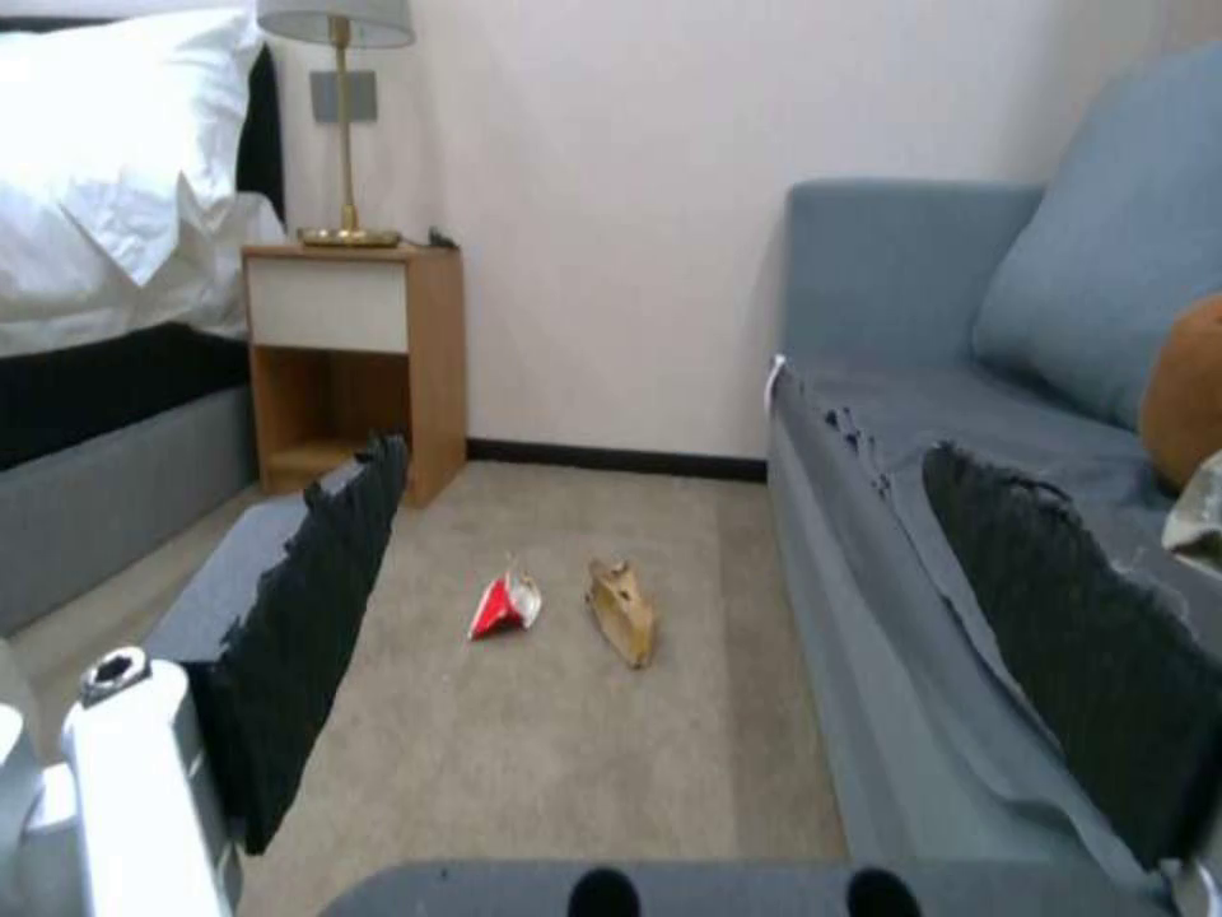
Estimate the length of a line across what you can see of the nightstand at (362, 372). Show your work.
Actual size: about 49.9 cm
Edge pixels: (251, 377), (466, 369)
Apparent size = sqrt((466 - 251)^2 + (377 - 369)^2) = 215 px
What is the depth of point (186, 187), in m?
1.142
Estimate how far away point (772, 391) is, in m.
1.265
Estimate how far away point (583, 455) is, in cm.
172.2
